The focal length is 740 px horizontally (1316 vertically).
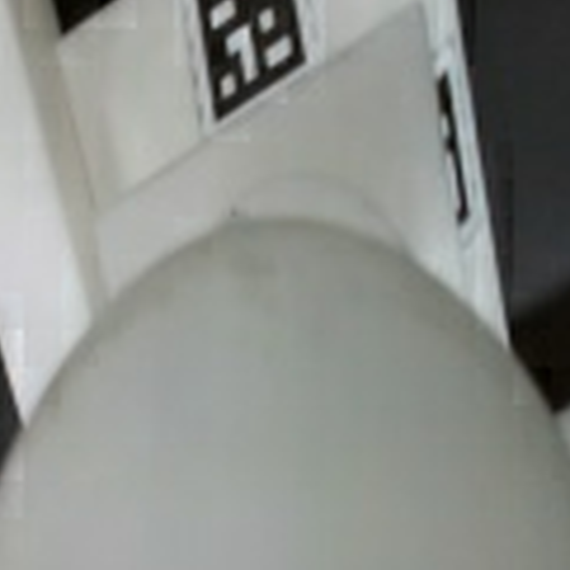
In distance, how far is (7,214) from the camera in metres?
0.151

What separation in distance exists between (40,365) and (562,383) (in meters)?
0.128

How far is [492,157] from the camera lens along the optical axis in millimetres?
184

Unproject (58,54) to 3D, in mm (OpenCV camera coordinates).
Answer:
(-51, -29, 166)

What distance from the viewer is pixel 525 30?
17.9 centimetres

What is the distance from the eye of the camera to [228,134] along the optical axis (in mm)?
118

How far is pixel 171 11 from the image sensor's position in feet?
0.530

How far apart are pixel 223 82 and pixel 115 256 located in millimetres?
45

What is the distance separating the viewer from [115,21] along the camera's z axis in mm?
164

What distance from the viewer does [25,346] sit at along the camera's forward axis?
0.511 ft

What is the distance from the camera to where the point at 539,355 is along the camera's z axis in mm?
193

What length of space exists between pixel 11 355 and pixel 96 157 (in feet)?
0.103

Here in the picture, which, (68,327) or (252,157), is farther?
(68,327)

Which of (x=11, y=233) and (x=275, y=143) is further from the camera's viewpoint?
(x=11, y=233)

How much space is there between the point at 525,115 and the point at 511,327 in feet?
0.097

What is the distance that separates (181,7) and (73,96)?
0.028 metres

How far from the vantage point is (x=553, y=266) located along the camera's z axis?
189 mm

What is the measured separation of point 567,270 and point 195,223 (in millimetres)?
108

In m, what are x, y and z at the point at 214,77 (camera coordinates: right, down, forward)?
(-0.015, -0.025, 0.157)

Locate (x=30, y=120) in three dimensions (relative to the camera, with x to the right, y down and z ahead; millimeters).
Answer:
(-52, -19, 149)

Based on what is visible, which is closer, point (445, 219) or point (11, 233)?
point (445, 219)
